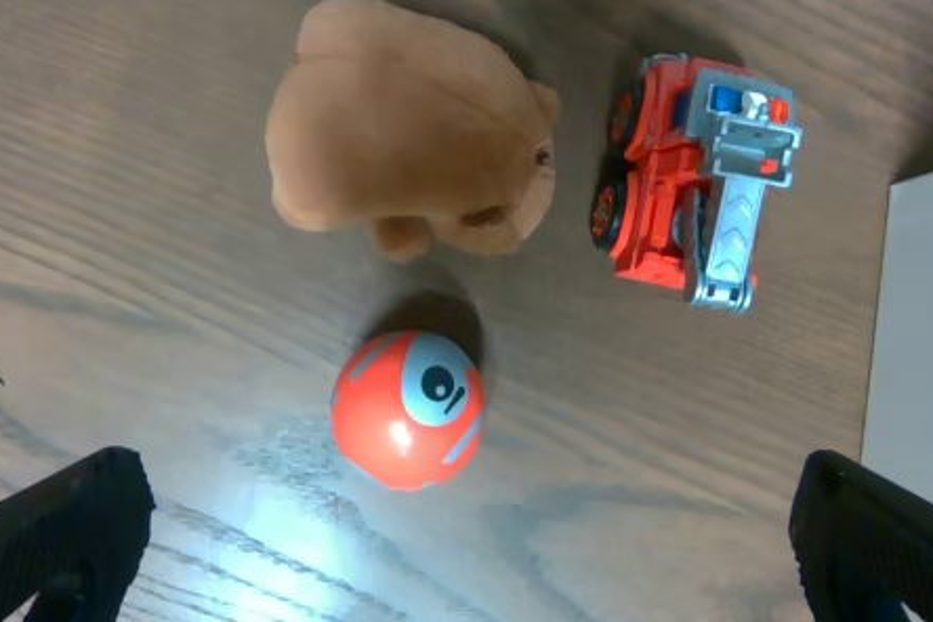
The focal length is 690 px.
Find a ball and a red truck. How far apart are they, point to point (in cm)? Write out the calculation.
Ball: at (408, 410), depth: about 23.5 cm
Red truck: at (698, 181), depth: about 24.4 cm
Difference across the image: about 13.0 cm
Depth difference = 24.4 - 23.5 = 0.9 cm
Straight-line distance = sqrt(difference across the image^2 + depth difference^2) = sqrt(13.0^2 + 0.9^2) = 13.0 cm
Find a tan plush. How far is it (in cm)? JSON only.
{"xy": [404, 127], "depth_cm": 21.6}
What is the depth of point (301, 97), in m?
0.226
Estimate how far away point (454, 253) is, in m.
0.299
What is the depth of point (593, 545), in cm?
29.0
